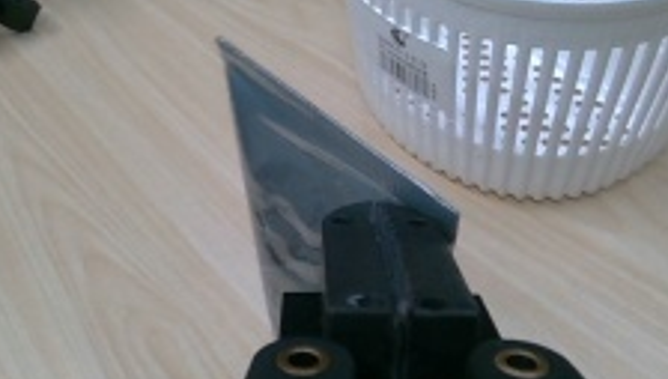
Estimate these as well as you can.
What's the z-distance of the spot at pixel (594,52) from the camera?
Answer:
~20.8 cm.
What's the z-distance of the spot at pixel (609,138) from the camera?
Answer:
~24.3 cm.
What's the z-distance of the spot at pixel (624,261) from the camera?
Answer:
~25.2 cm.
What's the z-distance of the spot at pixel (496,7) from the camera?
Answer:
~20.3 cm.
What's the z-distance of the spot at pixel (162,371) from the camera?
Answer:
~23.7 cm.
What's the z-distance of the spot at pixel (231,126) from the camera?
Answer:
~32.0 cm.
